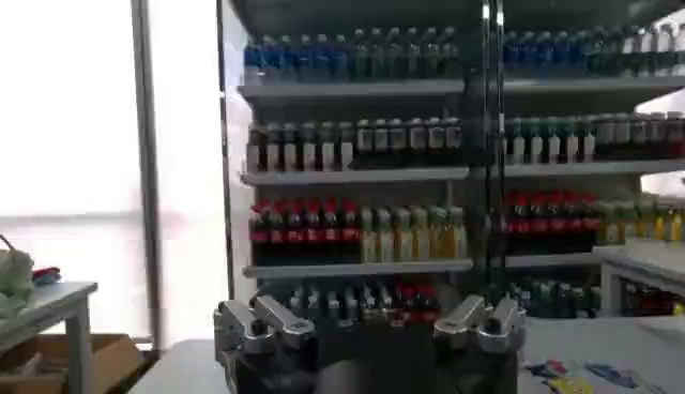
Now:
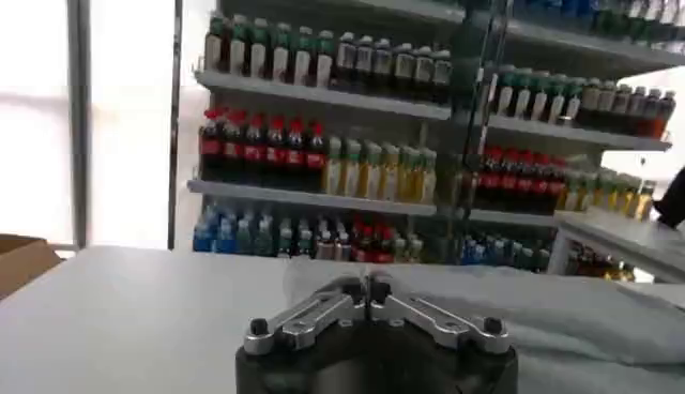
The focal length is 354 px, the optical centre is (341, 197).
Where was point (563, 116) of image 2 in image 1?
[581, 153]
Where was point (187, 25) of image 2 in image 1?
[231, 141]
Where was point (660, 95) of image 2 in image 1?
[681, 116]
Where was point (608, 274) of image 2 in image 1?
[678, 305]
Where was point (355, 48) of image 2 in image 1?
[372, 131]
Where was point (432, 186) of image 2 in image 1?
[465, 241]
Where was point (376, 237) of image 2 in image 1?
[418, 296]
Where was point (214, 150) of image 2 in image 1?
[262, 238]
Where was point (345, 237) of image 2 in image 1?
[389, 300]
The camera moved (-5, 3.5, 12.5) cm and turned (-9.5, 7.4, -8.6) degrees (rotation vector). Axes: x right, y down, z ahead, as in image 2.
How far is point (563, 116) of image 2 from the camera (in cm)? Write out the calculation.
In image 1: (581, 153)
Lens distortion: small
With the camera's turn undone = (581, 153) rotated by (9.5, -7.4, 8.6) degrees = (532, 129)
Disparity in x = 532 − 563 = -31 px
Pixels from centre = 532 − 341 = 191 px
Depth = (focal length × move right − pixels from centre × move ahead) / disparity = (354 × (-5) − 191 × 12.5) / (-31) = (-1770 − 2387.5) / (-31) = -4157.5 / (-31) = 134.1 cm
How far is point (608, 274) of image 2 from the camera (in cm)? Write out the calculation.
In image 1: (678, 305)
Lens distortion: small
With the camera's turn undone = (678, 305) rotated by (9.5, -7.4, 8.6) degrees = (576, 275)
Disparity in x = 576 − 608 = -32 px
Pixels from centre = 576 − 341 = 235 px
Depth = (focal length × move right − pixels from centre × move ahead) / disparity = (354 × (-5) − 235 × 12.5) / (-32) = (-1770 − 2937.5) / (-32) = -4707.5 / (-32) = 147.1 cm
